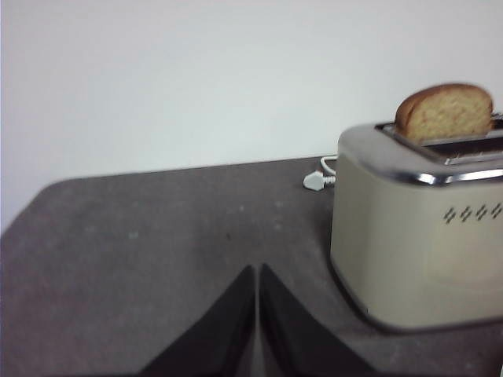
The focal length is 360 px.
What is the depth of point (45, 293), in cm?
44.3
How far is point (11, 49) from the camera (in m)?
0.62
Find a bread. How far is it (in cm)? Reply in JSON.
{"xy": [448, 110], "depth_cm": 36.1}
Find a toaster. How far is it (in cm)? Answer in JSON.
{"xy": [416, 249], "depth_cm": 30.0}
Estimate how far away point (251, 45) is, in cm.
68.7
